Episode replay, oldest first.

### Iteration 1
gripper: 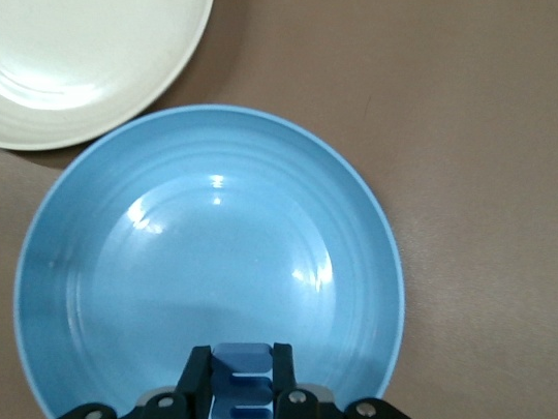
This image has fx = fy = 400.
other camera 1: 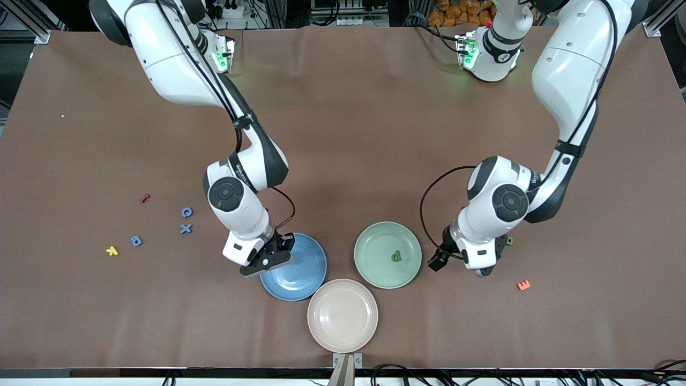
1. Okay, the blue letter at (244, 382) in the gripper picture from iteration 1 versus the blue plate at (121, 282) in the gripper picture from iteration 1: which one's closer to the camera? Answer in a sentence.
Of the blue letter at (244, 382) in the gripper picture from iteration 1 and the blue plate at (121, 282) in the gripper picture from iteration 1, the lower depth value goes to the blue letter.

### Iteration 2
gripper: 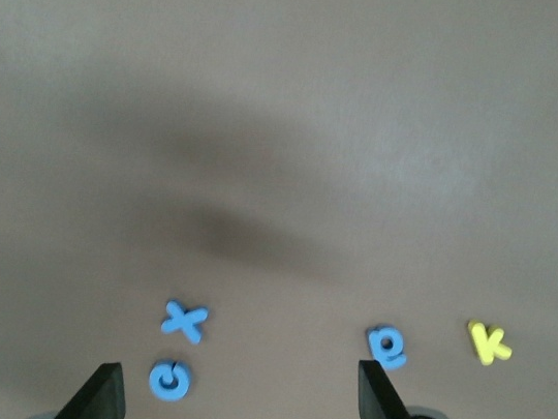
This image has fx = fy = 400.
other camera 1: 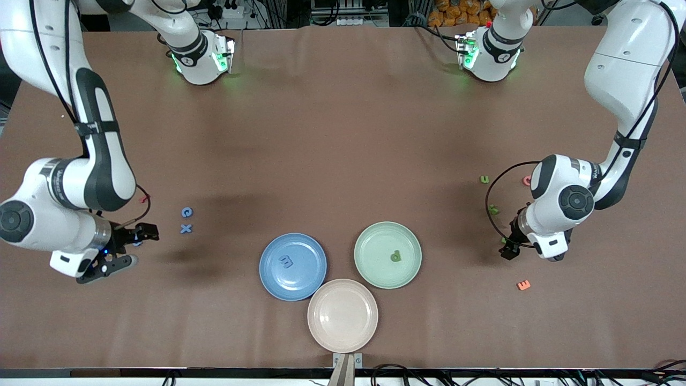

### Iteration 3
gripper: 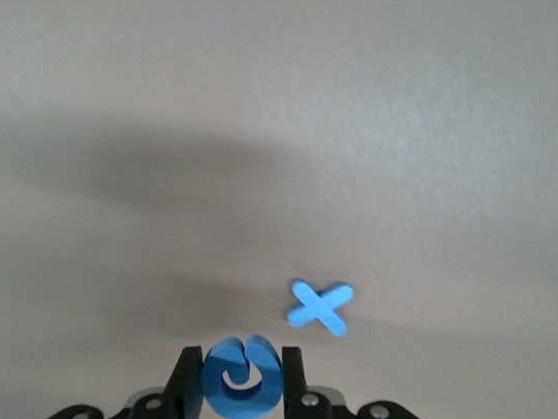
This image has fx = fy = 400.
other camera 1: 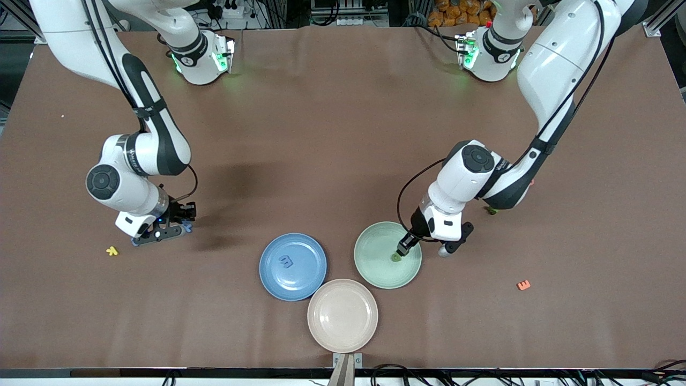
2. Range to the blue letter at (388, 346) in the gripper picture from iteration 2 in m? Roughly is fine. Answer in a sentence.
Seen from the camera, the blue letter at (388, 346) in the gripper picture from iteration 2 lies at a depth of 0.30 m.
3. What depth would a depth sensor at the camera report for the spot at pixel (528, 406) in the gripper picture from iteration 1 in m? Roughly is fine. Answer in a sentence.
The camera sees the spot at pixel (528, 406) in the gripper picture from iteration 1 at a depth of 0.22 m.
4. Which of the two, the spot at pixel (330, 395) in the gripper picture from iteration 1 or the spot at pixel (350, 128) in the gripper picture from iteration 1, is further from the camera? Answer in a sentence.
Measured from the camera, the farther of the spot at pixel (330, 395) in the gripper picture from iteration 1 and the spot at pixel (350, 128) in the gripper picture from iteration 1 is the spot at pixel (350, 128) in the gripper picture from iteration 1.
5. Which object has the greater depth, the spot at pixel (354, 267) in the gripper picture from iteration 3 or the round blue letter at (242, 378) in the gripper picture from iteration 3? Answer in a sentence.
Comparing how far the spot at pixel (354, 267) in the gripper picture from iteration 3 and the round blue letter at (242, 378) in the gripper picture from iteration 3 are from the camera, the farther is the spot at pixel (354, 267) in the gripper picture from iteration 3.
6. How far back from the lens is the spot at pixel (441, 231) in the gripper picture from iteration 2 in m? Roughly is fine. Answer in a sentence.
Measured from the camera, the spot at pixel (441, 231) in the gripper picture from iteration 2 is 0.29 m away.
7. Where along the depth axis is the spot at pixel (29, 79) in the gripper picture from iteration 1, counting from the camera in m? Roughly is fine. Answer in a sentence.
The z-distance from the camera to the spot at pixel (29, 79) in the gripper picture from iteration 1 is 0.24 m.
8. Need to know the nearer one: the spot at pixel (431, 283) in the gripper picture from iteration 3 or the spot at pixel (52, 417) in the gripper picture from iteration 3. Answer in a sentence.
When the spot at pixel (431, 283) in the gripper picture from iteration 3 and the spot at pixel (52, 417) in the gripper picture from iteration 3 are compared by distance to the camera, the closer is the spot at pixel (52, 417) in the gripper picture from iteration 3.
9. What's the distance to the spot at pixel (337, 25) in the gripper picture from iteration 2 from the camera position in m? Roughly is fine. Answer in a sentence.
The spot at pixel (337, 25) in the gripper picture from iteration 2 appears at a camera distance of 0.27 m.
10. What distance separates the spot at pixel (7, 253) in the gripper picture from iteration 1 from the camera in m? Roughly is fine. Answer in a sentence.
The distance from the camera to the spot at pixel (7, 253) in the gripper picture from iteration 1 is 0.23 m.
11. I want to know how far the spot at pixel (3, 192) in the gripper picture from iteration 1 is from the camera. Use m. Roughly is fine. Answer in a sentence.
Relative to the camera, the spot at pixel (3, 192) in the gripper picture from iteration 1 sits at a depth of 0.23 m.
